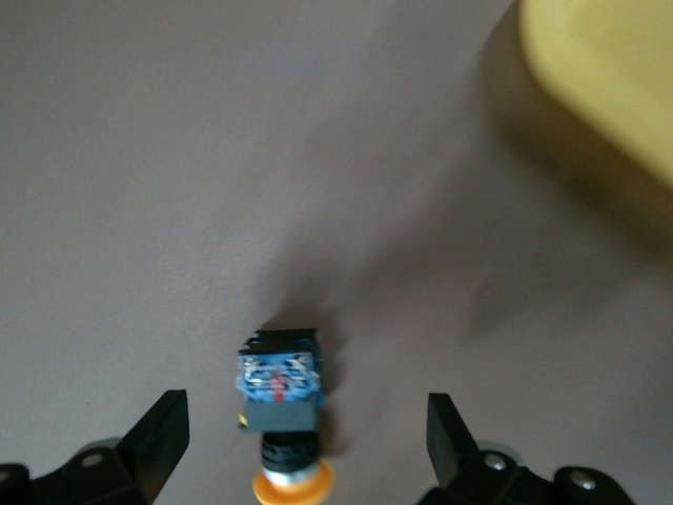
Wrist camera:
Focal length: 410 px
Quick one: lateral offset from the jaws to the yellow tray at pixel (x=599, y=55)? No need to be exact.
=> right: 12cm
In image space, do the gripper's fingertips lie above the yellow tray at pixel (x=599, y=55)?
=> no
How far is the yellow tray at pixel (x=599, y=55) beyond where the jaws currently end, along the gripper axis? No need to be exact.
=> ~2cm
